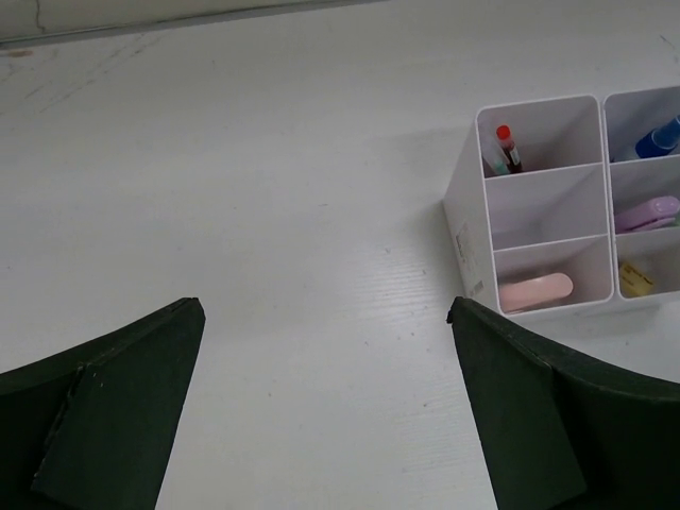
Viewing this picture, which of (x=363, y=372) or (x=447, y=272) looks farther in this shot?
(x=447, y=272)

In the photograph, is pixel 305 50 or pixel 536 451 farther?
pixel 305 50

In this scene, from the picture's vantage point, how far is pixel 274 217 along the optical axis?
0.426m

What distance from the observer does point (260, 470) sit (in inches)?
13.76

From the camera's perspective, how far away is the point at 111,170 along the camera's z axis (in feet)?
1.470

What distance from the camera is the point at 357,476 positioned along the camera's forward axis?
34.7 cm

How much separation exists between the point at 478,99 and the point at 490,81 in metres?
0.030

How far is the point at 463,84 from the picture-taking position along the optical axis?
477mm

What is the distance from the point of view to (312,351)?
0.381m

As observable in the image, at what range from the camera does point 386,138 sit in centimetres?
45.4

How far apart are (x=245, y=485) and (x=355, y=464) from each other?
93 millimetres

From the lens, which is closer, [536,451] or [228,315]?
[536,451]

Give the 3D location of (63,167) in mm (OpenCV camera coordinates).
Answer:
(-307, -103, 451)

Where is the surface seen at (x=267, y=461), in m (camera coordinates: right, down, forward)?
(-0.065, 0.171, 0.352)

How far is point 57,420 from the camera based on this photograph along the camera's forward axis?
0.074 meters

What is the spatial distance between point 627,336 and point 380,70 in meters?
0.380

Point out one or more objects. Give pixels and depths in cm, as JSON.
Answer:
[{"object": "pinkish eraser block", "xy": [534, 290], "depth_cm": 35.5}, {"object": "pink highlighter", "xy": [646, 215], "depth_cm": 29.9}]

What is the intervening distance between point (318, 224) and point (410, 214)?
3.73 inches
